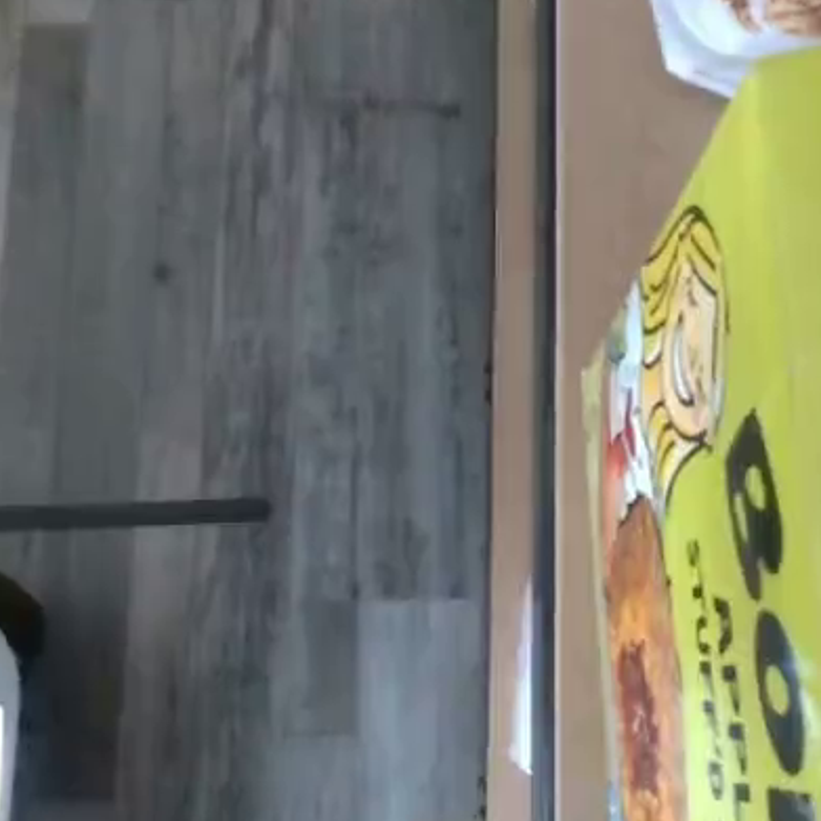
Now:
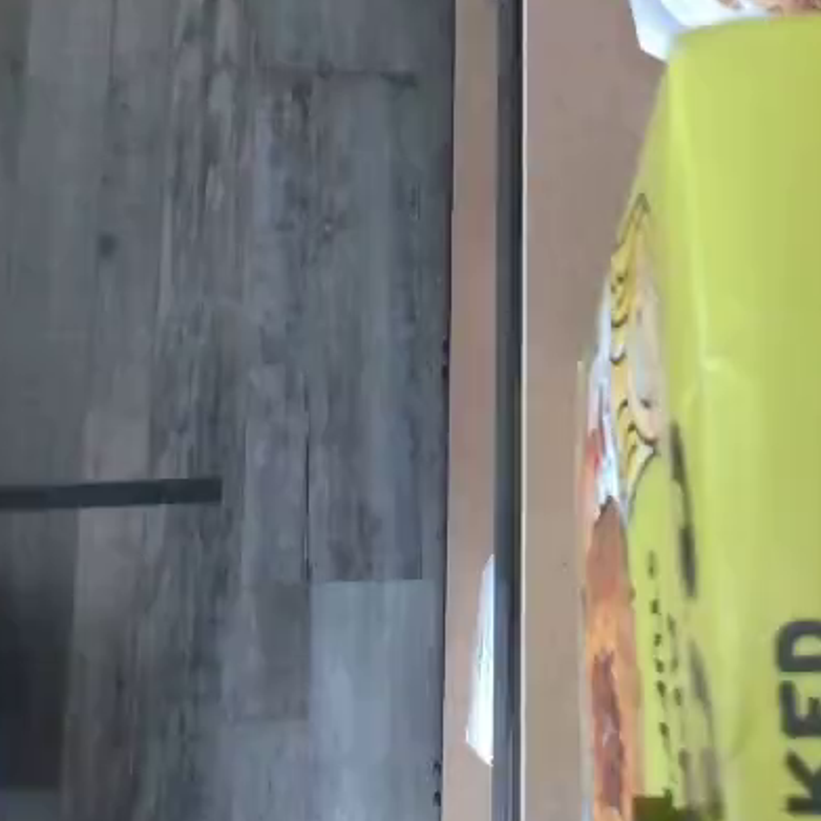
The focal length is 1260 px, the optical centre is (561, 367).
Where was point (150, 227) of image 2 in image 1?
[203, 255]
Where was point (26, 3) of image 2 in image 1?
[84, 40]
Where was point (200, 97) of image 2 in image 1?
[251, 129]
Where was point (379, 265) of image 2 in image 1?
[423, 290]
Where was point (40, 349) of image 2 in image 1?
[98, 373]
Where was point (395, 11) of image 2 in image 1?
[440, 43]
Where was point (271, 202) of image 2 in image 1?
[320, 229]
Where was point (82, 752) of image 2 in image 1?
[136, 766]
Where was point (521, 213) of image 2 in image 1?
[556, 225]
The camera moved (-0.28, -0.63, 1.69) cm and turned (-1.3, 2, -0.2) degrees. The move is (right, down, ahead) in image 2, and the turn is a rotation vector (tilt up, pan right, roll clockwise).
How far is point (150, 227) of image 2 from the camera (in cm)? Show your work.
In image 1: (203, 255)
Lens distortion: small
Without the rotation = (203, 255) rotated by (1.3, -2, 0.2) degrees = (155, 223)
Shift in x = 155 - 150 = 5 px, too small to triangulate
Depth by eye ≈ 101.8 cm
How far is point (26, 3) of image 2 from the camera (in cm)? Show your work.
In image 1: (84, 40)
Lens distortion: small
Without the rotation = (84, 40) rotated by (1.3, -2, 0.2) degrees = (31, 3)
Shift in x = 31 - 26 = 5 px, too small to triangulate
Depth by eye ≈ 105.5 cm
